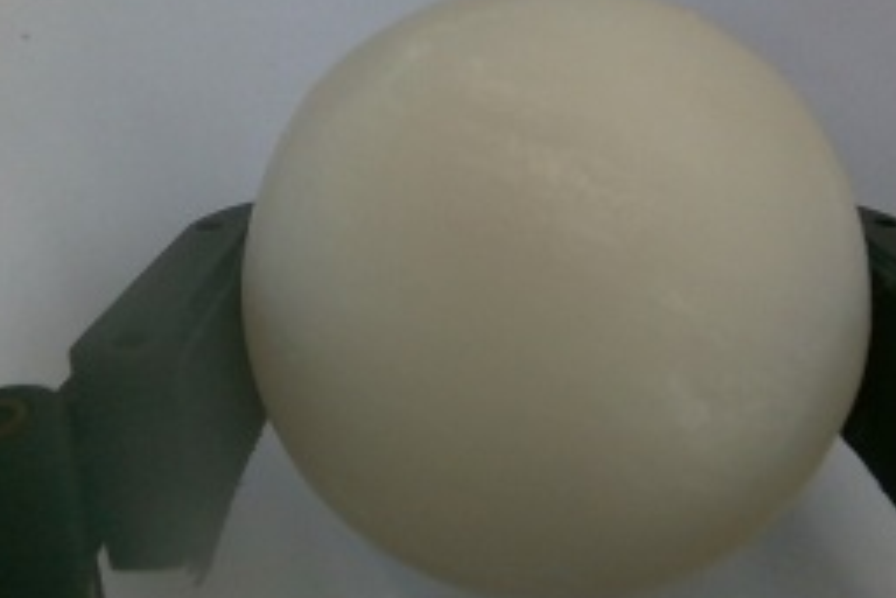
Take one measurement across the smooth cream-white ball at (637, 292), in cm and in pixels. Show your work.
Physical size ~ 6.2 cm
Endpoints: (246, 292), (866, 292)
Apparent size = 866 - 246 = 620 px
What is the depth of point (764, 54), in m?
0.143
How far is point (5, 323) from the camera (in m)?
0.147
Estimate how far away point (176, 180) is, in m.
0.149
